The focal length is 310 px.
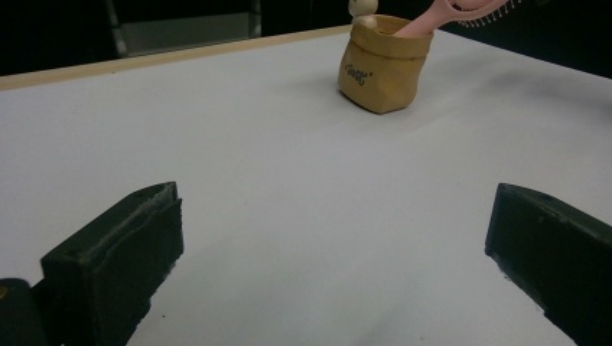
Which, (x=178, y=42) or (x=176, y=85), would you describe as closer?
(x=176, y=85)

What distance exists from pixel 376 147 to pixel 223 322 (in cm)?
18.7

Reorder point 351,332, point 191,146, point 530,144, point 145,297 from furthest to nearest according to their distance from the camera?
1. point 530,144
2. point 191,146
3. point 351,332
4. point 145,297

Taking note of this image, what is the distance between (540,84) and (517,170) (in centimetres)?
25.9

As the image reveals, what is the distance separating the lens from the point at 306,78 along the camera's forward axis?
0.377 meters

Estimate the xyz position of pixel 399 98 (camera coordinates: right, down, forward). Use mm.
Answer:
(93, -75, 314)

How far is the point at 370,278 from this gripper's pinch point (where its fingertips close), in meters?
0.083

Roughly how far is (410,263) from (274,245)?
8.0cm

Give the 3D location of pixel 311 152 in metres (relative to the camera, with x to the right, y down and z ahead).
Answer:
(0.004, -0.017, 0.261)

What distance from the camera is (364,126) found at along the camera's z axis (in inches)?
11.86

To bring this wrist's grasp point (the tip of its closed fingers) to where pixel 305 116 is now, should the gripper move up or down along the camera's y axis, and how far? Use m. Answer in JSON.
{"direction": "up", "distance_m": 0.063}

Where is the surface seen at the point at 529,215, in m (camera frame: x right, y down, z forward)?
(0.052, 0.010, 0.073)

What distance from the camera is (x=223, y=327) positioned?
14.5 cm

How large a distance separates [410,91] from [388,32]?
7.1cm

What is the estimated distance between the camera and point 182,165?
23.2 centimetres

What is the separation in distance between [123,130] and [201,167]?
0.085 meters

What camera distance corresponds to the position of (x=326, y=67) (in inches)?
16.16

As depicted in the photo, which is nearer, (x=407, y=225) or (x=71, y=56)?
(x=407, y=225)

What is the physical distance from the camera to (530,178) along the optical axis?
10.38 inches

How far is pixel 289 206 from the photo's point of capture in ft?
0.688

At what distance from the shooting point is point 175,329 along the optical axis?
143 mm

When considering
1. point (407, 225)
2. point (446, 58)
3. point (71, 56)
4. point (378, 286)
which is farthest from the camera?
point (71, 56)

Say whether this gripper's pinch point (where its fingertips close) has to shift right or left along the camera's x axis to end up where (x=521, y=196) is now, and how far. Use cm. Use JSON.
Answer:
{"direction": "right", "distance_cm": 4.2}

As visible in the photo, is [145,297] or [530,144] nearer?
[145,297]

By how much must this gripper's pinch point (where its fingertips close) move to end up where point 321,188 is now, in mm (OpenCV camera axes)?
(1, 4, 114)

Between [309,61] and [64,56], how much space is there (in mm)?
1223

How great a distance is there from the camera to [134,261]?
0.067 metres
